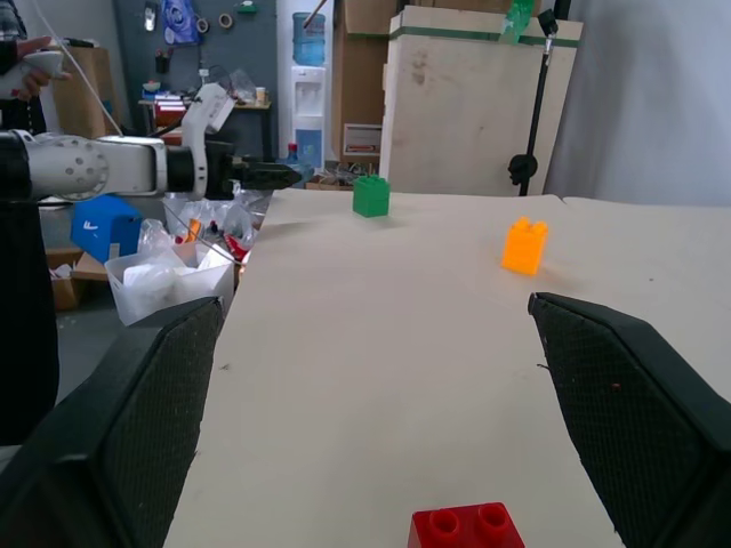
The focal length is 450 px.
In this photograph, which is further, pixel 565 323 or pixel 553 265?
pixel 553 265

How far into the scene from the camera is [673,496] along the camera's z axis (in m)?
0.06

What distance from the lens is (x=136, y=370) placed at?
6.5 cm

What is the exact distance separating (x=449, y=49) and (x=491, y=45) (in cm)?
9.1

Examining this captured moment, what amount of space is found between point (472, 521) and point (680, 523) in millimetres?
94

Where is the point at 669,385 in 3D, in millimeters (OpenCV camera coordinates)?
(44, 16, 64)

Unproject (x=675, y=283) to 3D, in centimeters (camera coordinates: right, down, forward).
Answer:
(29.3, 1.0, 41.4)

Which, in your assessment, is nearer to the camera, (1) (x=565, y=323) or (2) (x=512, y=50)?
(1) (x=565, y=323)

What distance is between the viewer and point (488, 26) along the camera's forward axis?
0.94 meters

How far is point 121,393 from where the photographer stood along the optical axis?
0.06 metres

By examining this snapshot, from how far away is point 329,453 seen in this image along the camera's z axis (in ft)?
0.71

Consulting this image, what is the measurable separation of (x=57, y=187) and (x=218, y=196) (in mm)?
157

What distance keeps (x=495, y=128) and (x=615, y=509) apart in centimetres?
105.2

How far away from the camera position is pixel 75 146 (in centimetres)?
40.4

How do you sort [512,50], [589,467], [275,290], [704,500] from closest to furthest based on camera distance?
[704,500] → [589,467] → [275,290] → [512,50]

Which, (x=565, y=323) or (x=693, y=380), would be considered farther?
(x=565, y=323)

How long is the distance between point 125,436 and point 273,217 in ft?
1.57

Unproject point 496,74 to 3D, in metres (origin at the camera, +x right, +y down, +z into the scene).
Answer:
(0.298, -0.431, 0.976)

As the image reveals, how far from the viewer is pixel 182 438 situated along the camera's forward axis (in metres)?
0.08

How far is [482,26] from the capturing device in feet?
3.07

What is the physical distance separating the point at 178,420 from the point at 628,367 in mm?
73

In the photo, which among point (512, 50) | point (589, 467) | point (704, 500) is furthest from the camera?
point (512, 50)

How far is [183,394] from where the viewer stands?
0.255ft
